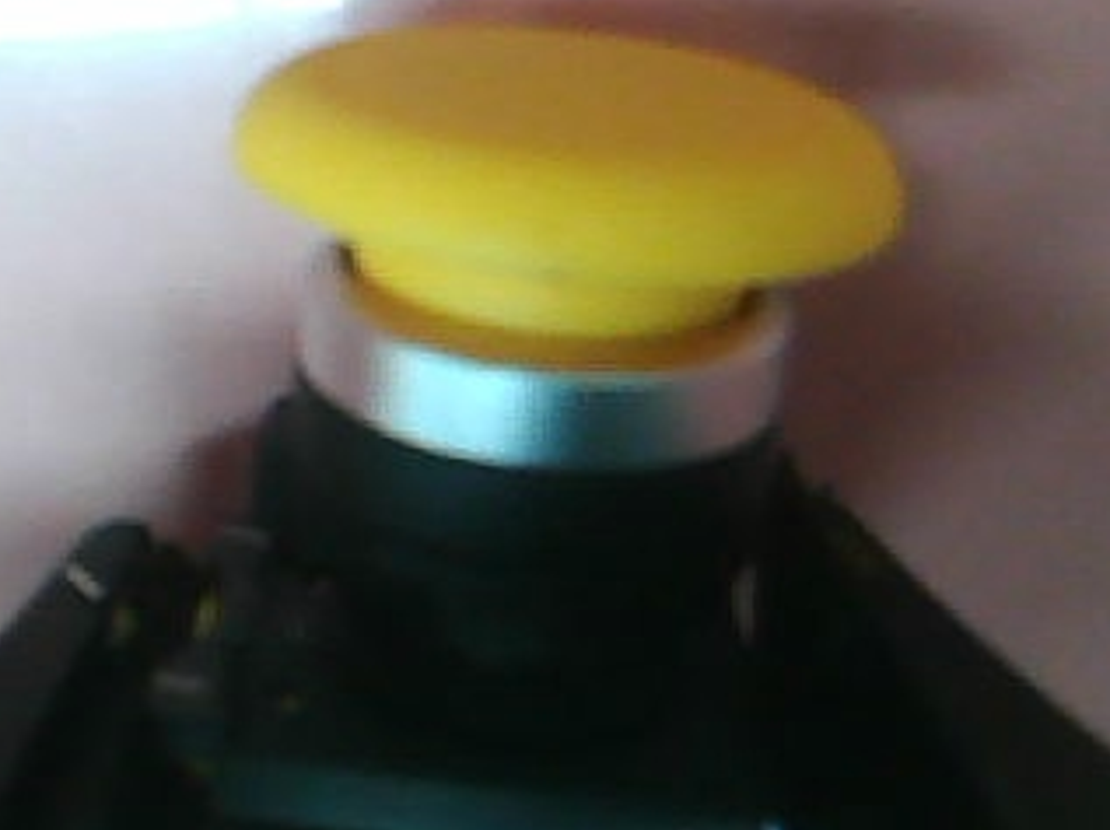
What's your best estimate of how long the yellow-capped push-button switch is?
0.038 meters
